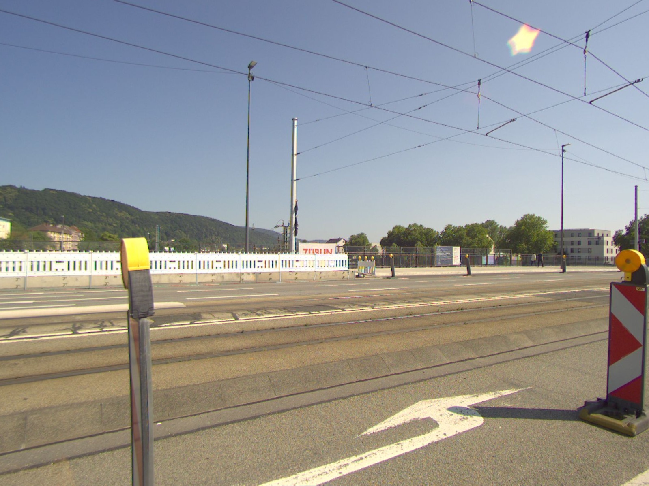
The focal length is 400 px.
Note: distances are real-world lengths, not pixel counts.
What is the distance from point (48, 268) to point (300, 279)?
1072cm

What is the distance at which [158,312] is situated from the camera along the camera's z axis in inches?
303

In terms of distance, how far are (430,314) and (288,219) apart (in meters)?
18.4

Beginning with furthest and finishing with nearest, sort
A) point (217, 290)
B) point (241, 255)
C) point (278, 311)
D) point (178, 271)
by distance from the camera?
1. point (241, 255)
2. point (178, 271)
3. point (217, 290)
4. point (278, 311)

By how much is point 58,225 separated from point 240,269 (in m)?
8.58

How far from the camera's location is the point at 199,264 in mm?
18818

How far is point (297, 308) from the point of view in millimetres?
8331

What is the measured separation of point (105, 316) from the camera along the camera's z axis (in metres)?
7.22

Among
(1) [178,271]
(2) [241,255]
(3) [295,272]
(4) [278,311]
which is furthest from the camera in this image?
(3) [295,272]

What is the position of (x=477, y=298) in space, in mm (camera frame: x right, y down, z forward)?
(3909, 1366, 10302)

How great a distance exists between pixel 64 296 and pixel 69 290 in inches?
96.5

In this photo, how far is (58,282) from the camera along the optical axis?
15569 mm

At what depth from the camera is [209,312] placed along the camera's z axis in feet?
25.3

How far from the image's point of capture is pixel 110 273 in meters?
16.6

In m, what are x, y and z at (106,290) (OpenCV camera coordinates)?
(-7.64, 1.60, 13.75)

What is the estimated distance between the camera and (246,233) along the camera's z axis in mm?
23923

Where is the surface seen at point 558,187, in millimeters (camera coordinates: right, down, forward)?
(24074, -5484, 41836)

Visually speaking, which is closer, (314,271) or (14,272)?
(14,272)

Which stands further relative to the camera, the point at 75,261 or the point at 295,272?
the point at 295,272

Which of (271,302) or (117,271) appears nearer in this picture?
(271,302)

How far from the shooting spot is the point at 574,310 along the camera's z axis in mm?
8550

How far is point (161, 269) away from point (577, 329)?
52.3 ft

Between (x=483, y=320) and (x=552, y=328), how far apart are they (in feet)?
3.58
